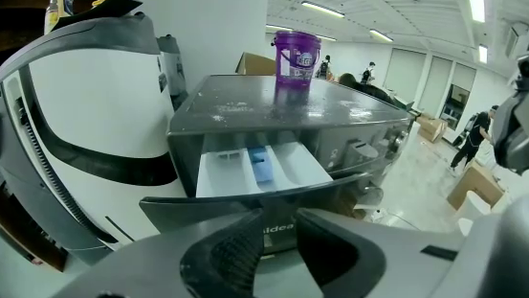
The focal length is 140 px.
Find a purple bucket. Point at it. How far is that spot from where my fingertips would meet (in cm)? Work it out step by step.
Where the fingertips would meet: pixel (286, 202), depth ≈ 11.0 cm
Purple bucket: pixel (297, 60), depth ≈ 46.7 cm
Forward = object depth - fingertip depth = 46.7 - 11.0 = 35.7 cm
Right of the fingertips ≈ 6.2 cm
Down from the fingertips ≈ -32.0 cm
Distance = sqrt(forward^2 + right^2 + down^2) = sqrt(35.7^2 + 6.2^2 + (-32.0)^2) = 48.3 cm
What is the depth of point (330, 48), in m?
5.339
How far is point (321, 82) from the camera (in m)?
0.647
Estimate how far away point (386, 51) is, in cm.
404.1
